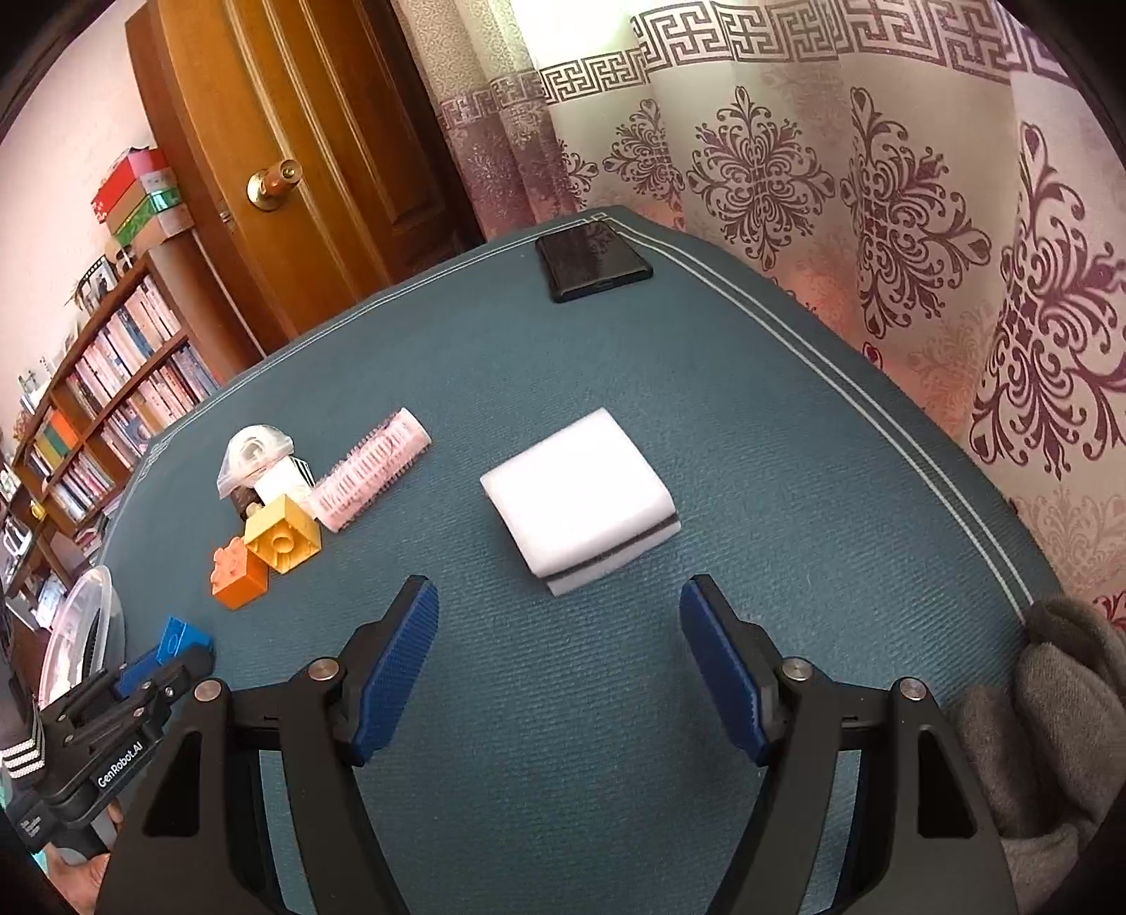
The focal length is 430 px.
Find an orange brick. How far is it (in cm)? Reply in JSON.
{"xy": [240, 576], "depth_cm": 17.9}
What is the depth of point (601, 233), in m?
0.364
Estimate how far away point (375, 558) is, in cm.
18.6
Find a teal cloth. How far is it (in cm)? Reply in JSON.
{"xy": [561, 767], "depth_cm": 10.9}
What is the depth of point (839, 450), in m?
0.154
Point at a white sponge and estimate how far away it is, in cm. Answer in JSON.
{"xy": [580, 503], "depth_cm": 13.8}
